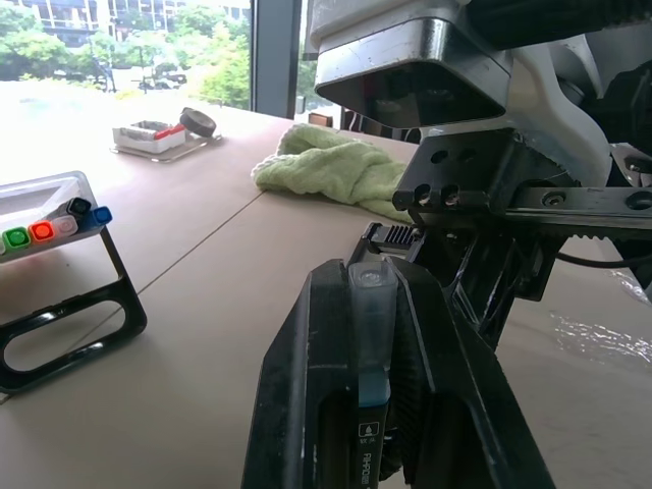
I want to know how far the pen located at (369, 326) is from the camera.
Somewhere near 0.073 m.
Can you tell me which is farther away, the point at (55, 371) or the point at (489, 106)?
The point at (55, 371) is the more distant one.
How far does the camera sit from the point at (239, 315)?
Maybe 0.271 m.
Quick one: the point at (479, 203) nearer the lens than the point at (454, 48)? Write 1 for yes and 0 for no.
0
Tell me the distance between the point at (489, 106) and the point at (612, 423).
About 0.224 m apart.
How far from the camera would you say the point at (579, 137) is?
0.118 m from the camera.
